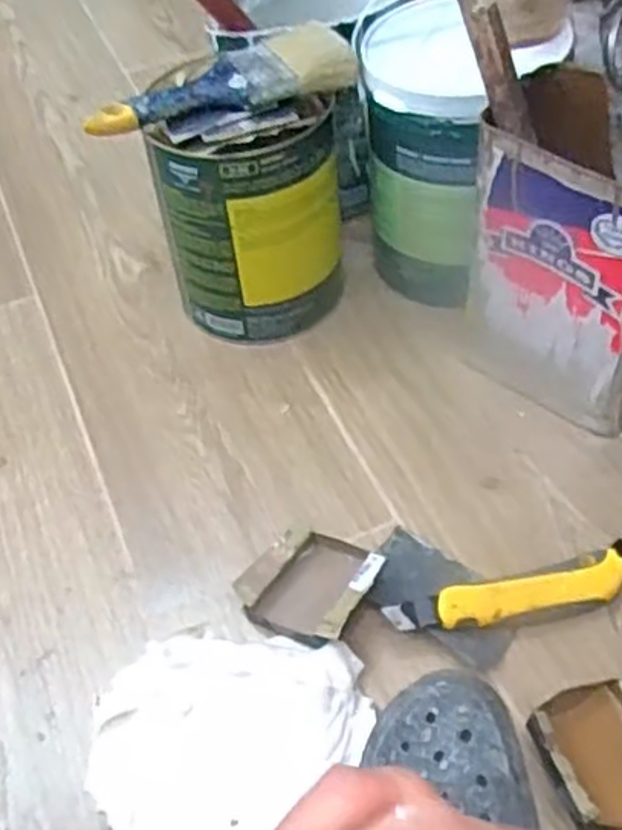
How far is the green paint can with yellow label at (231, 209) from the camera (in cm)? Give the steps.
Endpoints: (257, 138), (257, 342)
True size ≈ 18.1 cm
Size in pixels = 342 - 138 = 204 px
Focal length ≈ 920 px
Distance from the camera = focal length · true size / size in pixels = 920 · 18.1 / 204 = 81.6 cm
